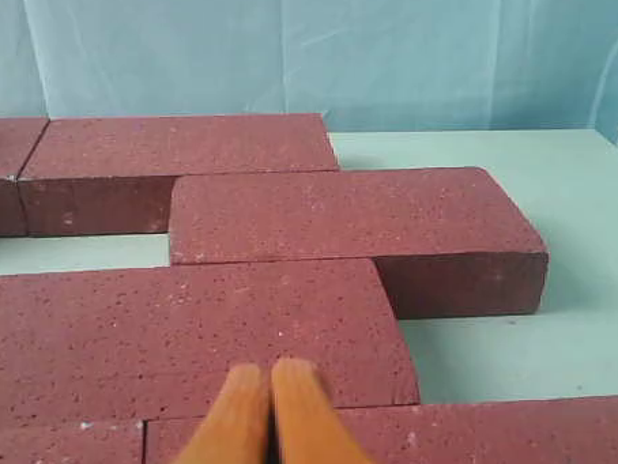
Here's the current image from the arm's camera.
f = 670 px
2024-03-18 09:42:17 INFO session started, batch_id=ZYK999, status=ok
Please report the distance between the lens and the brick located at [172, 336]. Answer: 13.2 in
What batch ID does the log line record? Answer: ZYK999
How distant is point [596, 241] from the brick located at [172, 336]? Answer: 13.6 in
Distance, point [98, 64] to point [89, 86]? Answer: 1.0 in
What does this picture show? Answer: Several red bricks are laid out on a pale surface in front of a light blue backdrop, with orange gripper tips at the bottom edge.
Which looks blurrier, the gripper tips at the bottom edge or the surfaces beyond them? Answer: The gripper tips at the bottom edge look blurrier.
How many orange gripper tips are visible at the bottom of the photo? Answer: Two
